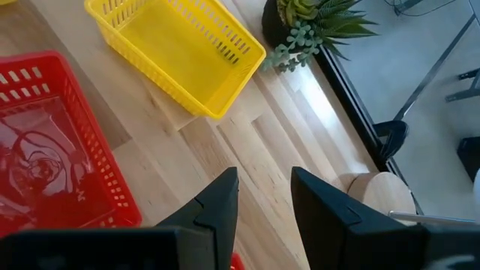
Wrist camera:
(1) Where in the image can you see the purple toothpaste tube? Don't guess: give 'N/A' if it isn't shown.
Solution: N/A
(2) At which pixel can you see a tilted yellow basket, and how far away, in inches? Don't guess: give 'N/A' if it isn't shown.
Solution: (x=176, y=49), 12 inches
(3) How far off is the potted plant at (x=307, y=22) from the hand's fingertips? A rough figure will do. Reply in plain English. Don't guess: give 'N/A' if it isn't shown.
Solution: Roughly 11 inches.
